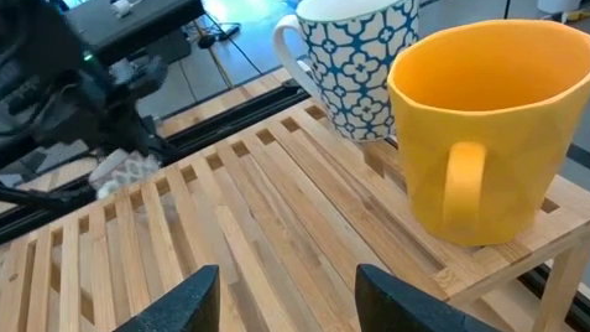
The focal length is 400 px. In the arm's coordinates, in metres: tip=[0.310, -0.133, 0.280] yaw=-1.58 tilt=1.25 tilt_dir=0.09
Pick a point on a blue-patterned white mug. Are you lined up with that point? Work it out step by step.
Blue-patterned white mug: pixel (354, 21)
Going straight down, the gripper lands: below the image
Gap right in the image ≈ 0.054 m
Gap up in the image ≈ 0.201 m
Image right, in the arm's axes = (cos(yaw), sin(yaw)) = (cos(-1.58), sin(-1.58)) = (-0.009, -1.000)
Image up, in the arm's axes = (-sin(yaw), cos(yaw)) = (1.000, -0.009)
Move = gap right × image right + gap up × image up = 0.054 × (-0.009, -1.000) + 0.201 × (1.000, -0.009) = (0.201, -0.056) m
Target = tip + move = (0.310, -0.133) + (0.201, -0.056) = (0.511, -0.189) m
Length of the move = √(0.201² + (-0.056)²) = 0.209 m
Lined up (within 0.02 m)? 0.209 ≥ 0.02, so no
